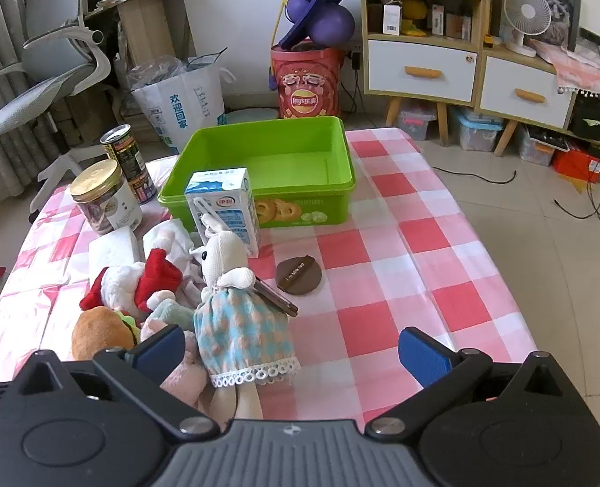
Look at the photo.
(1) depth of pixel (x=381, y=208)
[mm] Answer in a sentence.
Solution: Relative to the camera, pixel (x=381, y=208) sits at a depth of 427 millimeters.
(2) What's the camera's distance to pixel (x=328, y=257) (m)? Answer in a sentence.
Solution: Pixel (x=328, y=257) has a depth from the camera of 0.375 meters.
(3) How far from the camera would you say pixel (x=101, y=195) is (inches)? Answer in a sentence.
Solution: The camera sees pixel (x=101, y=195) at a depth of 14.4 inches.
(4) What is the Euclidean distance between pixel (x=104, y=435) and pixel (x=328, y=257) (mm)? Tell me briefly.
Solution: Straight-line distance, pixel (x=104, y=435) to pixel (x=328, y=257): 338 millimeters.
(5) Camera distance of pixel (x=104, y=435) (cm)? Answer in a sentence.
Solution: In this image, the depth of pixel (x=104, y=435) is roughly 4.5 centimeters.
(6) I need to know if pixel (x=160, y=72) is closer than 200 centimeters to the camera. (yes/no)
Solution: Yes
